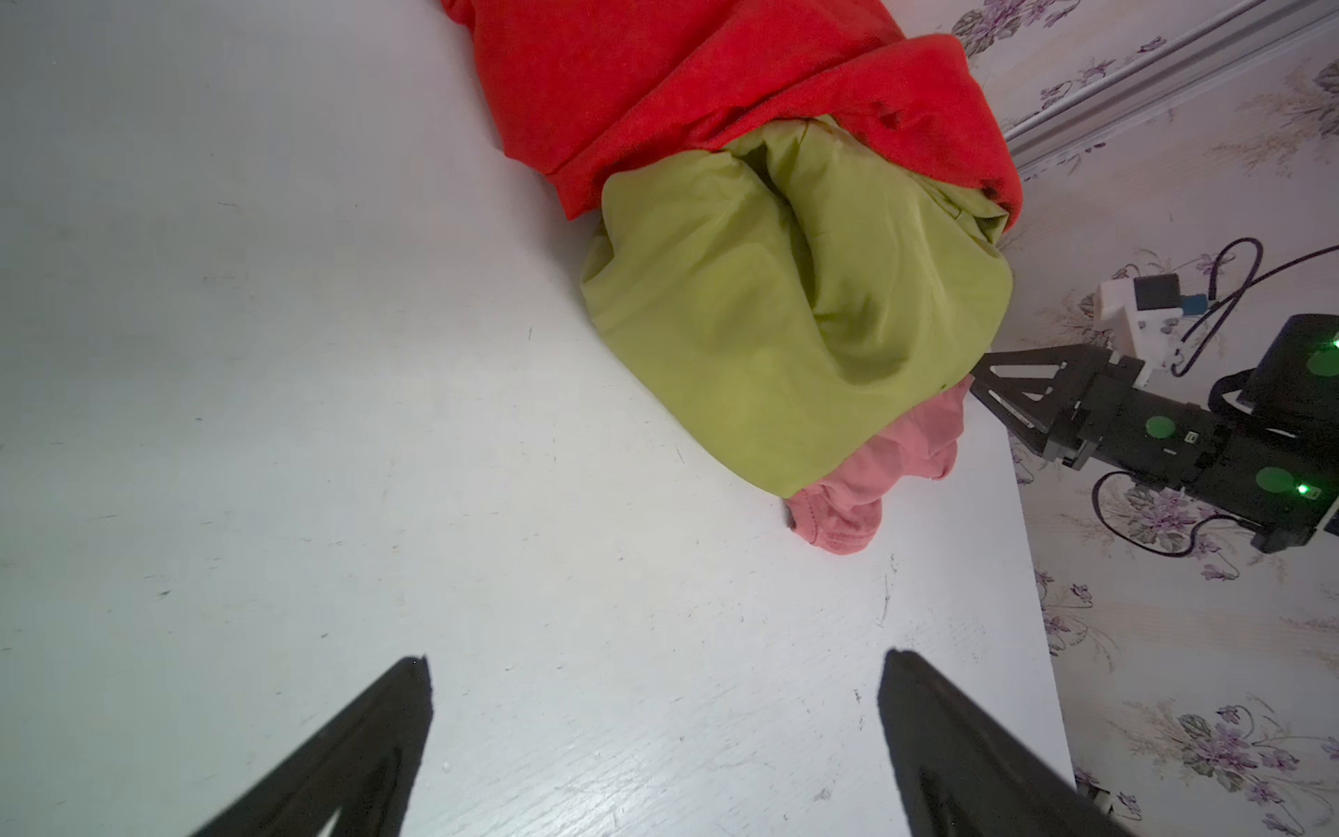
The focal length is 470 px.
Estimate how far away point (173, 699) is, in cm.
15.0
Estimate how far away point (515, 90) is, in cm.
21.2
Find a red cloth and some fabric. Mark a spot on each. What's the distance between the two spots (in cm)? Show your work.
Red cloth: pixel (616, 85), depth ≈ 20.3 cm
Fabric: pixel (797, 280), depth ≈ 21.2 cm
Gap across the image ≈ 11.1 cm
Depth gap = 21.2 - 20.3 = 0.9 cm
Total distance = √(gap across the image² + depth gap²) = √(11.1² + 0.9²) = 11.1 cm
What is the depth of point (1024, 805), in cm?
6.0
